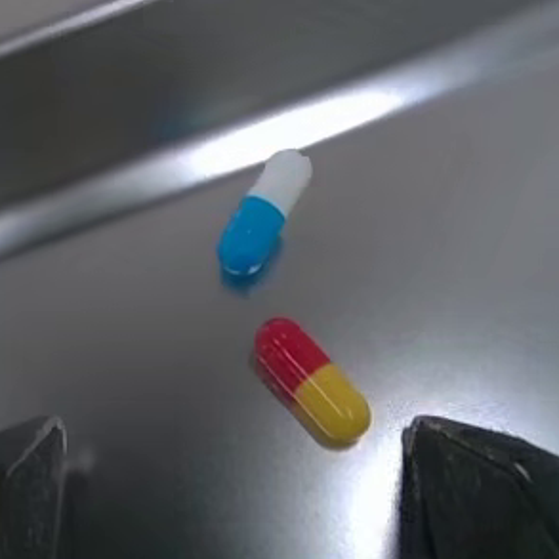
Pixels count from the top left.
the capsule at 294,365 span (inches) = 0.8
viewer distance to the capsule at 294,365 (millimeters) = 109
